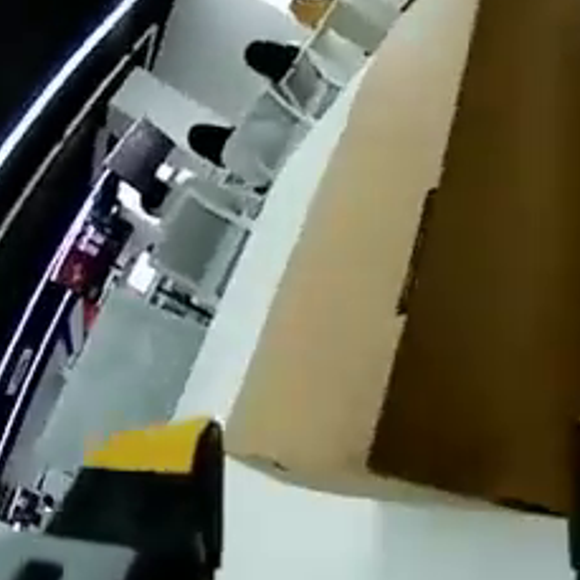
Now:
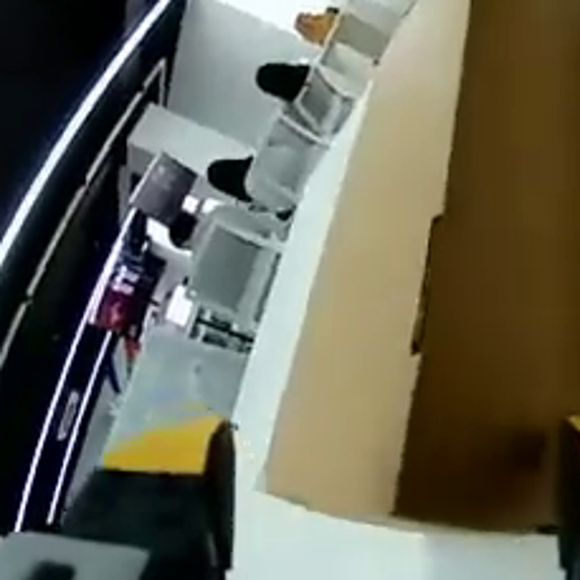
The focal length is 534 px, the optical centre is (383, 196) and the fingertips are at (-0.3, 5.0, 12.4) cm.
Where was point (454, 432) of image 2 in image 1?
[427, 409]
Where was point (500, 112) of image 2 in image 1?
[496, 103]
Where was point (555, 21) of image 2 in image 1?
[559, 27]
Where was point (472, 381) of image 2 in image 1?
[449, 364]
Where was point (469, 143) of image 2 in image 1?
[467, 130]
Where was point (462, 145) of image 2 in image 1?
[457, 128]
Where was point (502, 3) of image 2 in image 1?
[511, 1]
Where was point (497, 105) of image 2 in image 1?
[494, 96]
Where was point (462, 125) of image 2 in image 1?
[459, 109]
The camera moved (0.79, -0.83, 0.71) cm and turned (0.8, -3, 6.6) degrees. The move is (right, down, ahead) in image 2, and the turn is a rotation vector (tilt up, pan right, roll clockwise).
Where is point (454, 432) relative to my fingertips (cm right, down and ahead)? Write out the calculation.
Match in image 1: (427, 409)
Lens distortion: too large to triangulate
Depth ≈ 12.4 cm
Right of the camera ≈ 1.8 cm
Down from the camera ≈ 5.9 cm
From the fingertips = (right, down, depth) - fingertips = (1.8, 5.9, 12.4) - (-0.3, 5.0, 12.4) = (2.1, 0.9, 0.0) cm
If I closed now, would that point be between the fingertips? maybe
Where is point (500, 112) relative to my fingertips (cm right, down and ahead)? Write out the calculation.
Match in image 1: (496, 103)
Lens distortion: too large to triangulate
Depth ≈ 18.9 cm
Right of the camera = (x - centre x) * depth / focal length = (500 - 383) * 18.9 / 534 = 4.1 cm
Down from the camera = (y - centre y) * depth / focal length = (112 - 196) * 18.9 / 534 = -3.0 cm
From the fingertips = (right, down, depth) - fingertips = (4.1, -3.0, 18.9) - (-0.3, 5.0, 12.4) = (4.4, -8.0, 6.5) cm
If I closed now, would that point be between the fingertips? no
